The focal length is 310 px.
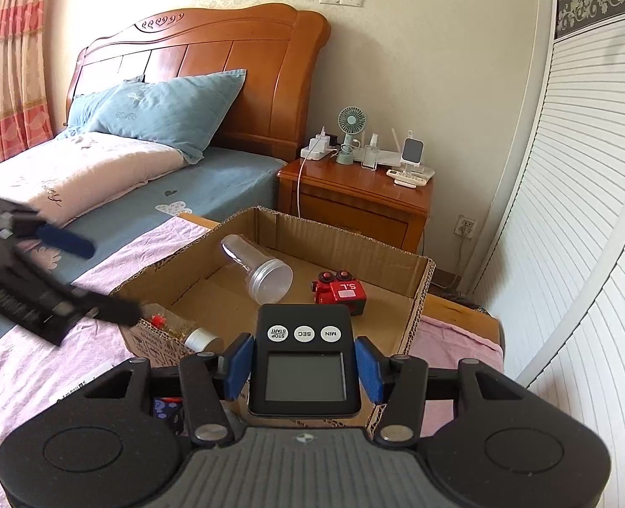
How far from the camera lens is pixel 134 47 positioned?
4.018ft

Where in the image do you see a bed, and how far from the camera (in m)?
(213, 182), 0.893 m

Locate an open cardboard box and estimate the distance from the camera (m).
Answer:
(344, 237), 0.398 m

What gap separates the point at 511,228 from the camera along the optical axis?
991 millimetres

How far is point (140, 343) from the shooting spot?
24.6 cm

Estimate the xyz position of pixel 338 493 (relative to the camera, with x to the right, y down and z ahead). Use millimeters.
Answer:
(4, 37, 39)

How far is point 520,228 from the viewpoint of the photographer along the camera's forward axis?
0.89m

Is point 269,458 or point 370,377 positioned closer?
point 269,458

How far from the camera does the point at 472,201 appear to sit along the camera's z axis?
1.16 m

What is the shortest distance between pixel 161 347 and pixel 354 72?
3.938 ft

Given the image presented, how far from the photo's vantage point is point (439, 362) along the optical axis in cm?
32.0

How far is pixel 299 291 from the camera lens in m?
0.38

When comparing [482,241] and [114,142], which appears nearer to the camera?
[114,142]

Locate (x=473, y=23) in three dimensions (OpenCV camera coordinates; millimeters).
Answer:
(606, -867, 819)

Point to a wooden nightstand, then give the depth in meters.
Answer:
(357, 199), 0.919 meters

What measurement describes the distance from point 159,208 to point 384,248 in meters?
0.61

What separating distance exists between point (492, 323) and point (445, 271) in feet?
3.38

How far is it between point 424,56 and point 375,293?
1.04 m

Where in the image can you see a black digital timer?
[304, 358]

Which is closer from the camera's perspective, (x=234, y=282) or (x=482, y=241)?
(x=234, y=282)

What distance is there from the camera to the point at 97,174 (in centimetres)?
67.4
